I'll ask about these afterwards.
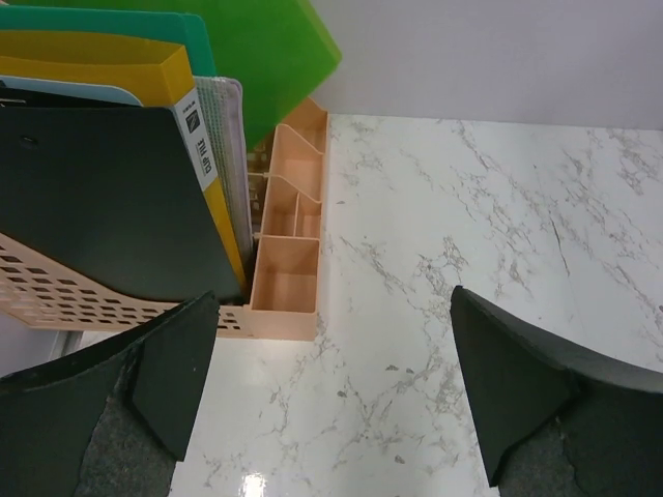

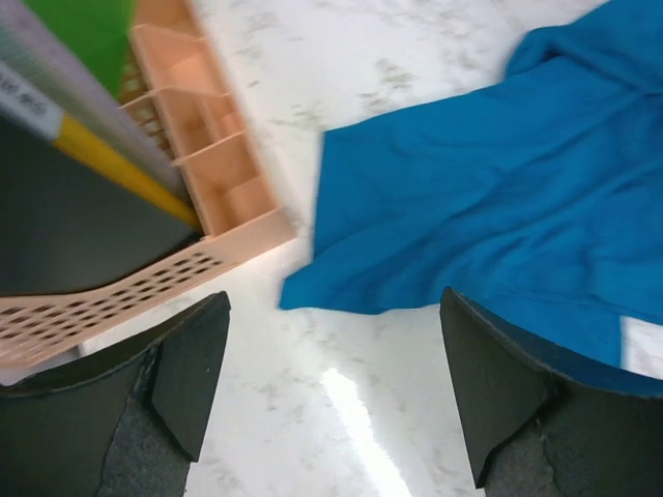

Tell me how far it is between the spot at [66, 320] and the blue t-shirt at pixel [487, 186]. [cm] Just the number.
40.8

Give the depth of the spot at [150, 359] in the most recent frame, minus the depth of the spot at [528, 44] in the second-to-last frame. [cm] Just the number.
-44.5

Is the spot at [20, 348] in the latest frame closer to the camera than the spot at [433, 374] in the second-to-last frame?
Yes

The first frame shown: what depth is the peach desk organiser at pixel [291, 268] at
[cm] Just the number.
48.2

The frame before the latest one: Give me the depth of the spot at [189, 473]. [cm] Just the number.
39.0

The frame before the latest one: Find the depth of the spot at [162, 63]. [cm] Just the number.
19.8

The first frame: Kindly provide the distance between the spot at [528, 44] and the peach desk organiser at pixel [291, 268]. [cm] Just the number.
43.0

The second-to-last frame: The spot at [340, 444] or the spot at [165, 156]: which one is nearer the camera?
spot at [165, 156]

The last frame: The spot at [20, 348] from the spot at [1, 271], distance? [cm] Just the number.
15.7

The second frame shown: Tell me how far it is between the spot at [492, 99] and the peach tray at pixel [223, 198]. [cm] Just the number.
30.3

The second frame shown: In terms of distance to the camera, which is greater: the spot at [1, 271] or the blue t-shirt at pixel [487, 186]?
blue t-shirt at pixel [487, 186]

